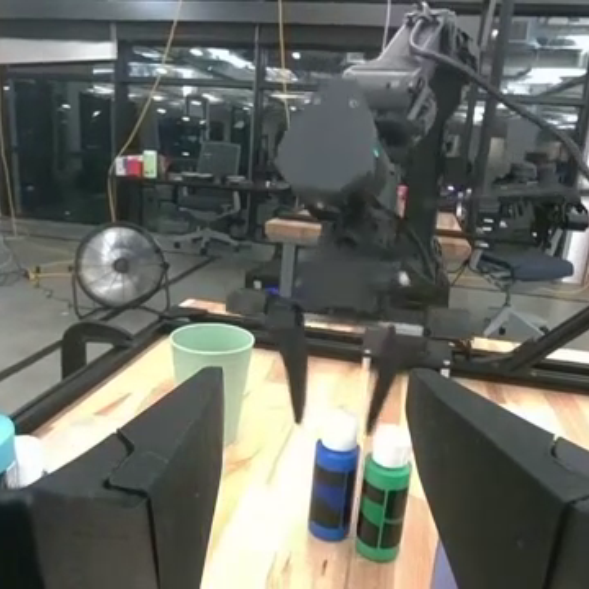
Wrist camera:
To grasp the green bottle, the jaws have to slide right.
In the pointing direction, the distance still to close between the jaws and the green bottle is 0.213 m.
